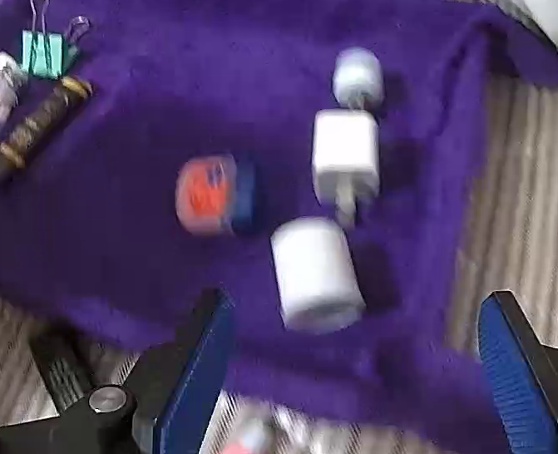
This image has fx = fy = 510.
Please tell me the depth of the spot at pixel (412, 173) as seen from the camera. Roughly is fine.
22 centimeters

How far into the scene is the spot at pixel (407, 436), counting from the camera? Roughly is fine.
17 centimeters

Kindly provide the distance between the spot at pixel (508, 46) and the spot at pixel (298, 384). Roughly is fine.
19 centimeters

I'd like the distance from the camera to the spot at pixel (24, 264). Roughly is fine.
23 centimeters

